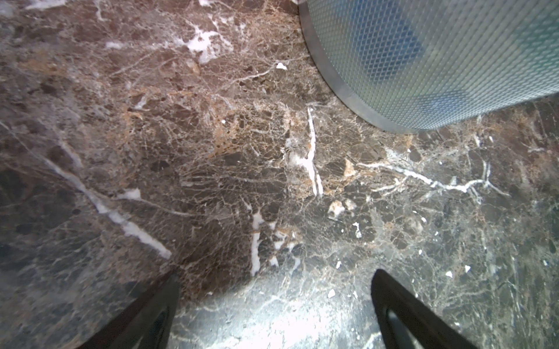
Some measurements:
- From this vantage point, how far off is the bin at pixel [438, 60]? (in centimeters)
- 12 centimeters
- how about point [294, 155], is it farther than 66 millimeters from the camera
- Yes
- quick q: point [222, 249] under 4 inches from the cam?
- No
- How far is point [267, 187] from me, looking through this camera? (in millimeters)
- 147 millimeters
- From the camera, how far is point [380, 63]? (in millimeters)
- 138 millimeters
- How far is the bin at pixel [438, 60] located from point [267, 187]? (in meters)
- 0.13 meters
